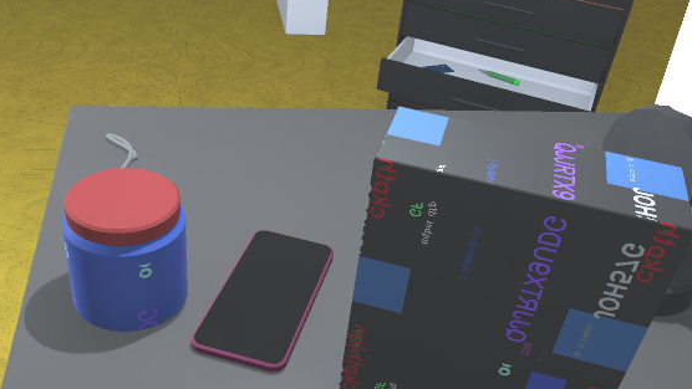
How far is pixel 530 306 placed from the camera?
41.4cm

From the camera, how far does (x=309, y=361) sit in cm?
55.3

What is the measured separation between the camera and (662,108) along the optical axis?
57.1 cm

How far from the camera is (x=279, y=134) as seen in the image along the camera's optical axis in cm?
83.0

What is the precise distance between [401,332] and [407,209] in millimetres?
91

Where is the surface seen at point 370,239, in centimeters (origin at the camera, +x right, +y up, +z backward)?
(1.4, -2.6, -41.8)

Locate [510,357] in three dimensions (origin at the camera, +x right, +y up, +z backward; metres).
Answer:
(0.099, -0.098, -0.438)

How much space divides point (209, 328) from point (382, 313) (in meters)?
0.172

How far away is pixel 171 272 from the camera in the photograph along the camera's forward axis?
0.543 meters

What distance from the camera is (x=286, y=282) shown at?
0.612 m

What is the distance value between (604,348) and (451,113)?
0.536 meters

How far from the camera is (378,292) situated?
1.435 ft

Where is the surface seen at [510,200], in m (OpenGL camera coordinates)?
(0.085, -0.003, -0.382)

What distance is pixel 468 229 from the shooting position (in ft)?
1.305

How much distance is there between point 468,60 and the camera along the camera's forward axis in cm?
233.5

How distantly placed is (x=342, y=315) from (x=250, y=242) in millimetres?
112
